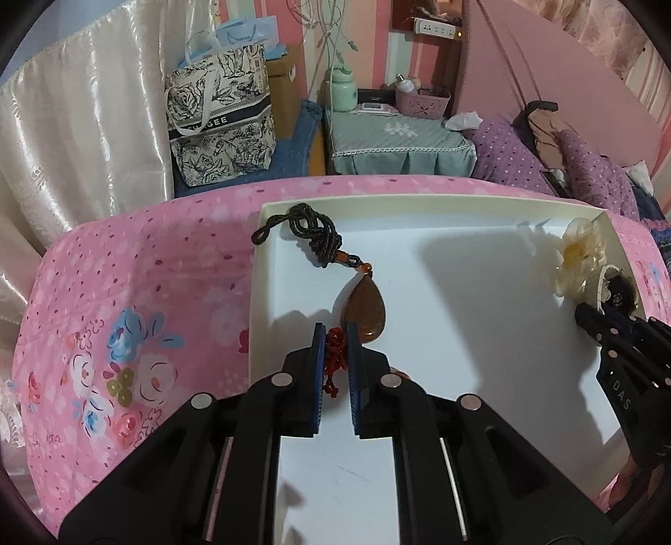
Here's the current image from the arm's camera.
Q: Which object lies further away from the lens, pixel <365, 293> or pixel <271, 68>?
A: pixel <271, 68>
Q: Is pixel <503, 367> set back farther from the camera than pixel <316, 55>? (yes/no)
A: No.
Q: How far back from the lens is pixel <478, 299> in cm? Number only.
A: 15.0
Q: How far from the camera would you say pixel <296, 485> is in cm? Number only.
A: 10.1
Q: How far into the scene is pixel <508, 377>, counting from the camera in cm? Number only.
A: 12.5
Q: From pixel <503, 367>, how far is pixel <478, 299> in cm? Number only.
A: 4.9
